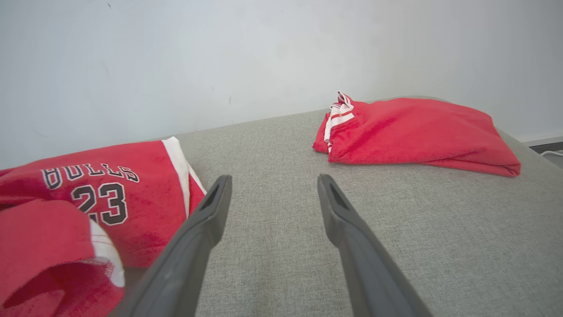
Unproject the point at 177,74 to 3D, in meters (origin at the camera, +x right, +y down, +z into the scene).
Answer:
(-0.231, -0.187, 0.488)

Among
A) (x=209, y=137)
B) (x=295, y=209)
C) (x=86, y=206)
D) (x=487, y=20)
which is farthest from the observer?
(x=487, y=20)

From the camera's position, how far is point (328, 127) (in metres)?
0.268

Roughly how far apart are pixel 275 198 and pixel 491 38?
1.971 ft

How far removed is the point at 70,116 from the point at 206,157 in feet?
1.662

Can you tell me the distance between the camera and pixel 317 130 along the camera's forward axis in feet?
1.053

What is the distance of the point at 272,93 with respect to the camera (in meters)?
0.517

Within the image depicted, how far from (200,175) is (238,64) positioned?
30.8cm

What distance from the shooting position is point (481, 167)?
21.1cm

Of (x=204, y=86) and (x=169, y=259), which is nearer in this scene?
(x=169, y=259)

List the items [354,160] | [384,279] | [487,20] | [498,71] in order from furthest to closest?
[498,71]
[487,20]
[354,160]
[384,279]

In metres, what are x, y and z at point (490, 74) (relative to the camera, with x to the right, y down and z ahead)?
(0.503, -0.196, 0.492)

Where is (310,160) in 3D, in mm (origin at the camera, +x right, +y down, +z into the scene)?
(37, 5, 260)

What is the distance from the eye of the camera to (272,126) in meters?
0.361

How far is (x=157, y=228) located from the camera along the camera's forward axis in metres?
0.167

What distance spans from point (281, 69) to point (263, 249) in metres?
0.410

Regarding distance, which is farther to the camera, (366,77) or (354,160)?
(366,77)

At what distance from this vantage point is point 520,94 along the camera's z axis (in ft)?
1.706

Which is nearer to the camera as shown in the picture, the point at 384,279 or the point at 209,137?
the point at 384,279

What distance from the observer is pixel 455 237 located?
165mm

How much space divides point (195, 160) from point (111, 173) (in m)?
0.140

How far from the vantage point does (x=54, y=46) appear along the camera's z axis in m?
0.445

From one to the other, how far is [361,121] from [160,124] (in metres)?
0.507
